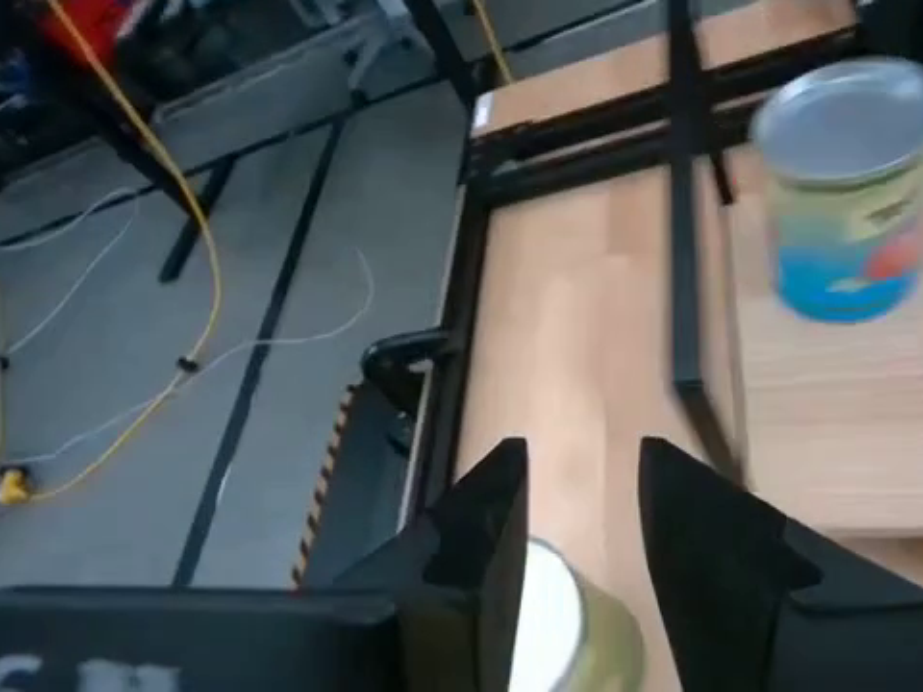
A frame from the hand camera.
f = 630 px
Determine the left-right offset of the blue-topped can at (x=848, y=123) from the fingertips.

right by 11.9cm

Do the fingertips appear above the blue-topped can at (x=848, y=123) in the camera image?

no

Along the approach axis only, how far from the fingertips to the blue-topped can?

16.7cm

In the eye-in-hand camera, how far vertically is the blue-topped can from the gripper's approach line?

up by 5.7cm

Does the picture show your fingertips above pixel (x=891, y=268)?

no

